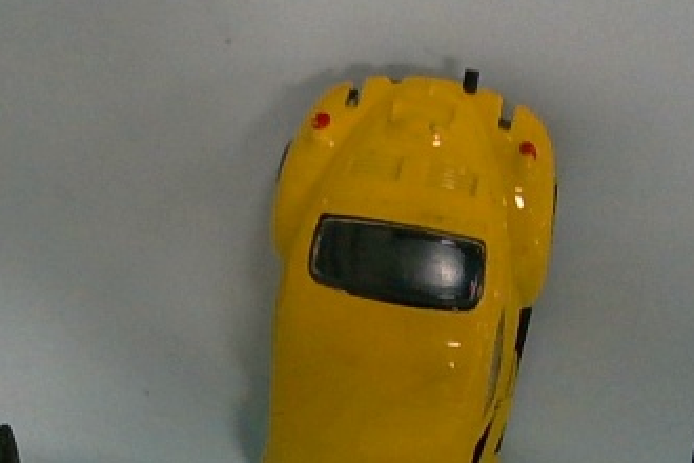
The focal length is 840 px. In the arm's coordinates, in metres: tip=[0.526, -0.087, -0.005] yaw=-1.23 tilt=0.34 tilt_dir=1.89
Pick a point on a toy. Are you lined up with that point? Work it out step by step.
Toy: at (413, 327)
Where the gripper would land: (397, 291)
Offset right in the picture ~ 0.002 m
Offset up in the picture ~ -0.005 m
Picture right, in the arm's axes = (cos(yaw), sin(yaw)) = (cos(-1.23), sin(-1.23)) = (0.334, -0.942)
Picture up, in the arm's axes = (-sin(yaw), cos(yaw)) = (0.942, 0.334)
Move = offset right * picture right + offset up * picture up = 0.002 * (0.334, -0.942) + (-0.005) * (0.942, 0.334) = (-0.004, -0.004) m
Target = tip + move = (0.526, -0.087) + (-0.004, -0.004) = (0.522, -0.091) m
Distance to move = sqrt((-0.004)**2 + (-0.004)**2) = 0.006 m
Lined up (within 0.02 m)? 0.006 < 0.02, so yes
